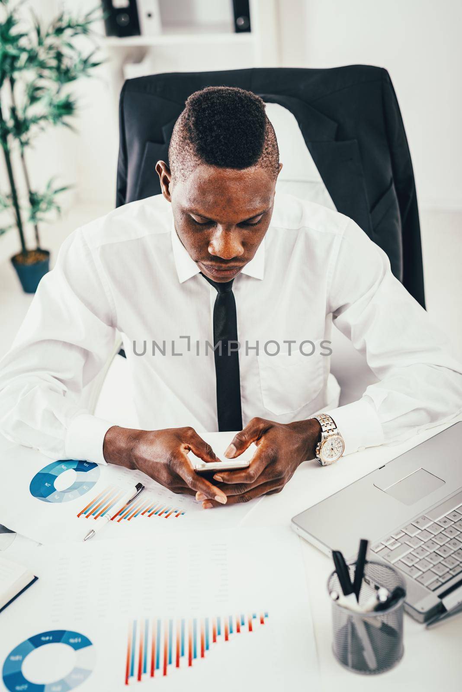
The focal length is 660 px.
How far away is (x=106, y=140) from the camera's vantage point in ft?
13.4

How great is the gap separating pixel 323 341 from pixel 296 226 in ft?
0.84

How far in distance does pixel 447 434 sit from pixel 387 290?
32 centimetres

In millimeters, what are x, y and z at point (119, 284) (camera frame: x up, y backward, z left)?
(123, -1312, 222)

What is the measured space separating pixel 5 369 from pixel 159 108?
32.0 inches

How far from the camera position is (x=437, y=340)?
4.12ft

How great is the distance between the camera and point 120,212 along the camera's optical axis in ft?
4.42

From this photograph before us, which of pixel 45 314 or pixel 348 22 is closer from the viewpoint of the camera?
pixel 45 314

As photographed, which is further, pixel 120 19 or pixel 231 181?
pixel 120 19

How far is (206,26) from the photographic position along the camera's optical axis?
12.2ft

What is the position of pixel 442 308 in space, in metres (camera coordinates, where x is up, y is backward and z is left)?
(0.17, -2.93, -0.94)

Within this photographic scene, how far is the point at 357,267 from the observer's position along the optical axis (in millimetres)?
1295

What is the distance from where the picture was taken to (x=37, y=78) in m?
3.03

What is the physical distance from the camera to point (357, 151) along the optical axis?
1.61m

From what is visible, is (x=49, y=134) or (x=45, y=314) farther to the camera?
(x=49, y=134)

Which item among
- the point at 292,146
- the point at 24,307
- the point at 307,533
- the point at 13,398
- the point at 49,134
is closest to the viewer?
the point at 307,533

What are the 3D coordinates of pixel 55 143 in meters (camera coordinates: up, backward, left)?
(1.24, -4.03, 1.08)

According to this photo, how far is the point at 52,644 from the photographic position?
30.1 inches

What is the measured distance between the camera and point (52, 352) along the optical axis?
1.25 m

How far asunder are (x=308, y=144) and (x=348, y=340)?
506mm

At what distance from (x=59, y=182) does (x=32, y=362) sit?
3.20 m

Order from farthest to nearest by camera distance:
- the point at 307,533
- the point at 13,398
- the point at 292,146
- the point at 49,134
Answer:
the point at 49,134
the point at 292,146
the point at 13,398
the point at 307,533

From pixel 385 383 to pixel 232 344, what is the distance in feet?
0.99
